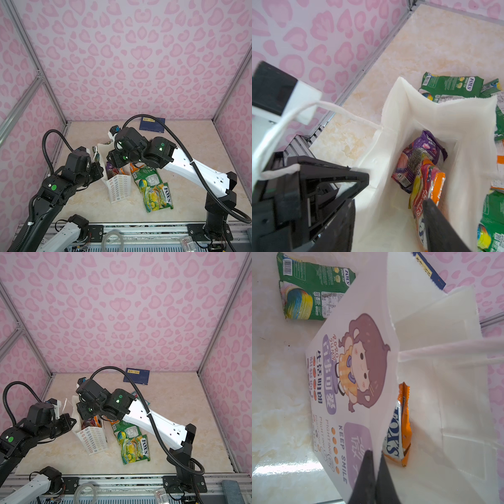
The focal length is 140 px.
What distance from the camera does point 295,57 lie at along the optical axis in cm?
45.4

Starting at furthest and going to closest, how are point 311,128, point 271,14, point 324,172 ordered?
point 311,128 → point 271,14 → point 324,172

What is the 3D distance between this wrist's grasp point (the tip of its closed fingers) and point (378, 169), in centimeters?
9.3

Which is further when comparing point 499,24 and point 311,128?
point 311,128

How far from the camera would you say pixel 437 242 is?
6.5 centimetres

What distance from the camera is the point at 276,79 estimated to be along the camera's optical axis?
0.361ft

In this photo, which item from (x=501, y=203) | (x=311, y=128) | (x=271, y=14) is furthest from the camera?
(x=311, y=128)

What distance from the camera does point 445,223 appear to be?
68 millimetres

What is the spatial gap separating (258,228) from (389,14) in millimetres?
722

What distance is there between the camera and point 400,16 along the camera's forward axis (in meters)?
0.639

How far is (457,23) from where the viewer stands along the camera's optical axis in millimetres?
481

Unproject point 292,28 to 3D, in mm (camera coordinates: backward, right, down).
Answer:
(-411, -237, -255)

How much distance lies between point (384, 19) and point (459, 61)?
35.8 centimetres

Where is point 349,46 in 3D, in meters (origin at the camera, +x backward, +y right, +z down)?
(-0.552, -0.109, -0.286)

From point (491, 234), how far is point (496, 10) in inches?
23.62

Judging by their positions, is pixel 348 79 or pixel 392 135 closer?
pixel 392 135

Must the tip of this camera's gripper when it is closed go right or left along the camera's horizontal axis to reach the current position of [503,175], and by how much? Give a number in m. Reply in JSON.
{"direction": "right", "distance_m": 0.271}

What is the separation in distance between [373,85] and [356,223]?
0.437 meters

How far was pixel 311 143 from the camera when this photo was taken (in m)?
0.589

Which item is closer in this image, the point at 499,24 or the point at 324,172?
the point at 324,172

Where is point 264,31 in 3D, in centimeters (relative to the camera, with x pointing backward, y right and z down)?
(-37.8, -28.5, -22.3)

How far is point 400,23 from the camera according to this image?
2.035 ft

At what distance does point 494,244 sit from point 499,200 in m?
0.080

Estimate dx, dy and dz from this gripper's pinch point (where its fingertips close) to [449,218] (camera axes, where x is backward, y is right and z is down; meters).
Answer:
(-0.053, 0.072, 0.043)

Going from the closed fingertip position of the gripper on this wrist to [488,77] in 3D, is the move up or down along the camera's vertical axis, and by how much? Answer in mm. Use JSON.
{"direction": "up", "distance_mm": 183}

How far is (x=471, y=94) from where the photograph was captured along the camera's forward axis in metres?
0.362

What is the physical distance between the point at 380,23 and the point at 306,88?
1.978ft
